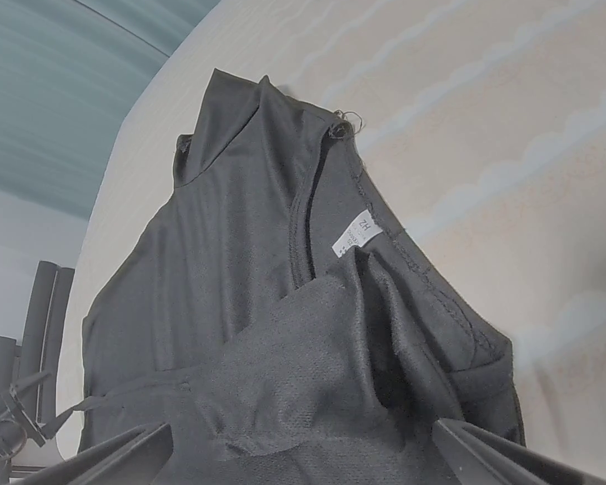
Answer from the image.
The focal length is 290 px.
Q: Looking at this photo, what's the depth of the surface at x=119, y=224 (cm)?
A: 54.5 centimeters
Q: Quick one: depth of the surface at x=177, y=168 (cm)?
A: 36.4 centimeters
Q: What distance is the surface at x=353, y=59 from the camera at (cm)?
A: 23.7 centimeters
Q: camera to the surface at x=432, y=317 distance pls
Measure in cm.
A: 12.3 centimeters
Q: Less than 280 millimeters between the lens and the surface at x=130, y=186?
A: no
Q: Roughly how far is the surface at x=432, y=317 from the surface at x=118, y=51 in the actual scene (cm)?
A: 180.8 centimeters
